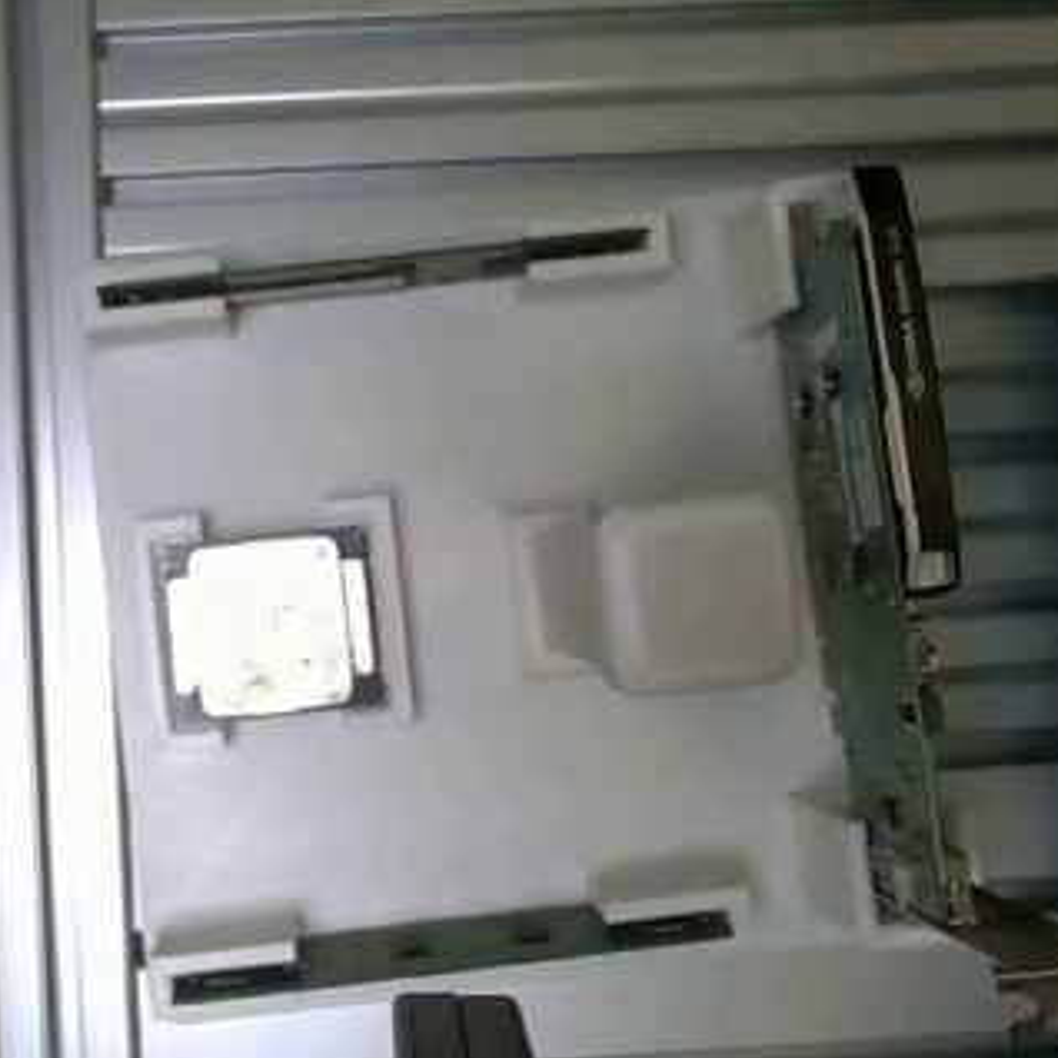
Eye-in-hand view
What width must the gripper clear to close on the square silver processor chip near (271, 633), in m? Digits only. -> 0.051
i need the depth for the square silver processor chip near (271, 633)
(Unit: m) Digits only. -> 0.323
